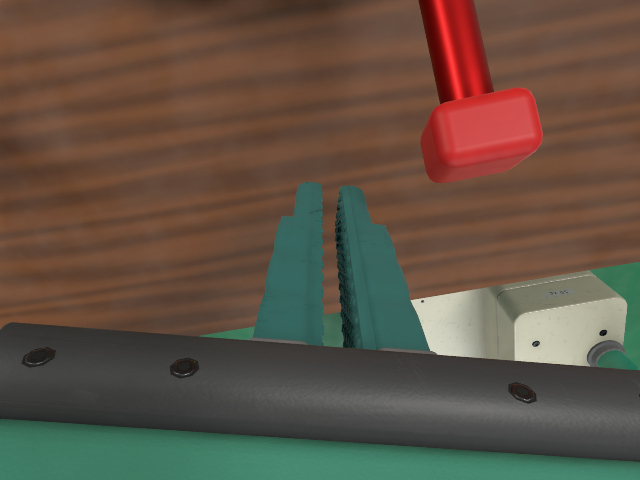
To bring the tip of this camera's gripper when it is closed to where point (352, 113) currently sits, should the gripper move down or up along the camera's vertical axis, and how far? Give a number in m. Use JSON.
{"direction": "up", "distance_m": 0.074}

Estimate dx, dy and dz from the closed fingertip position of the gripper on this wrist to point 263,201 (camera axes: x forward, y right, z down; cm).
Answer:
(12.3, -4.9, -1.4)

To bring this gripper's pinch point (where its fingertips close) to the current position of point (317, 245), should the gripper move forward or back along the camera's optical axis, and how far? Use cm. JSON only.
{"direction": "back", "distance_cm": 6.6}

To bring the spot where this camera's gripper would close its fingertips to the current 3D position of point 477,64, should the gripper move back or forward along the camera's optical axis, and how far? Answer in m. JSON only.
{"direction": "back", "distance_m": 0.057}

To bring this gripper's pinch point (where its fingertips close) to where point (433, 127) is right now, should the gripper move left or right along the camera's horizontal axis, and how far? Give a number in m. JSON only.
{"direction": "right", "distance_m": 0.035}

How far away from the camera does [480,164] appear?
145 millimetres

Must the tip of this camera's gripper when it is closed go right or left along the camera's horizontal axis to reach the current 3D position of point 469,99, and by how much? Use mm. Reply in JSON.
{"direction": "right", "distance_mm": 47}

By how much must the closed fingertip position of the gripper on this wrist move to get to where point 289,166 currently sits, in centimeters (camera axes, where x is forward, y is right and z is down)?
(11.0, -2.7, -3.9)

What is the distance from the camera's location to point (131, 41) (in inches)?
11.10

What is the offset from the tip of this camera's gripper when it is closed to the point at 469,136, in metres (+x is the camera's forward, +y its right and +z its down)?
(-0.067, 0.046, -0.018)

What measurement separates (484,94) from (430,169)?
32 mm

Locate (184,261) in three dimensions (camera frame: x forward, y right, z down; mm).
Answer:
(353, -114, 18)

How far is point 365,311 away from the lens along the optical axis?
0.110 meters

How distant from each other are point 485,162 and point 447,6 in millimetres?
60

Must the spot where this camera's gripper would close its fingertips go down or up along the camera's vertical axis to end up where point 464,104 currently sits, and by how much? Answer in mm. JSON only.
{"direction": "up", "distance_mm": 29}

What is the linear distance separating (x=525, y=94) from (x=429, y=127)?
0.106 ft

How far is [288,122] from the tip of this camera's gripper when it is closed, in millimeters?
122

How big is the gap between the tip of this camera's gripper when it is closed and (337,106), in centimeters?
12.1

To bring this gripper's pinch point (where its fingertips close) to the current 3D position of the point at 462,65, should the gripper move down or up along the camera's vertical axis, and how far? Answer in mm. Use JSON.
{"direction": "up", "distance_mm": 46}

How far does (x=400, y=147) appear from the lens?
12.27 inches
